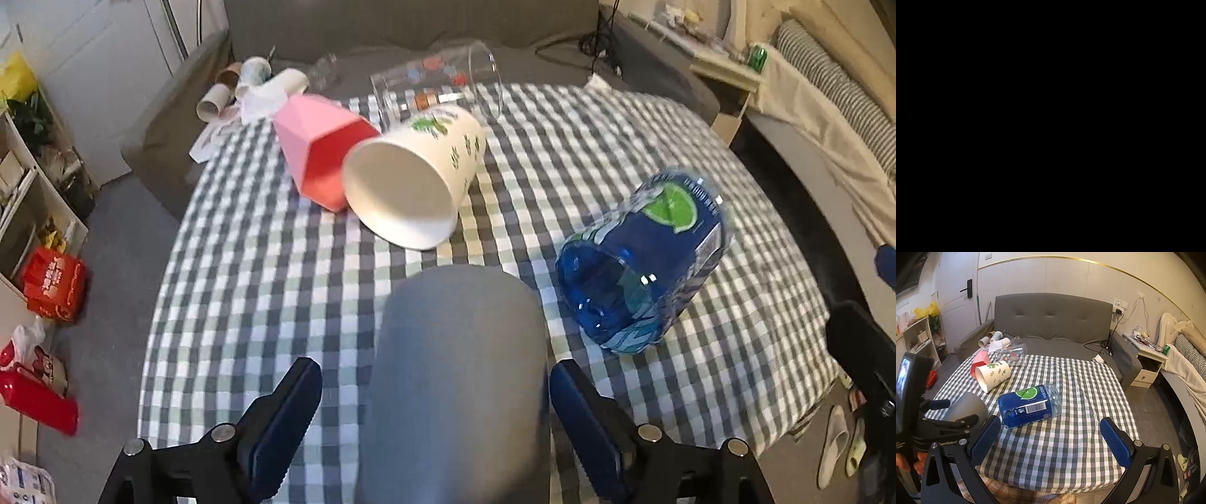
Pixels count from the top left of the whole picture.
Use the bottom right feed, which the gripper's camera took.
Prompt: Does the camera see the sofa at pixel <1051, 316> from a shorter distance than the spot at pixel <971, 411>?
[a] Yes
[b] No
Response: b

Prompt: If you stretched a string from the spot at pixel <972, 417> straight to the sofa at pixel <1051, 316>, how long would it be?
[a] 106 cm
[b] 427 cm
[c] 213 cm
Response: a

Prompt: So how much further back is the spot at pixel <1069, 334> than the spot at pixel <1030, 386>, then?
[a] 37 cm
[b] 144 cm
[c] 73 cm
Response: c

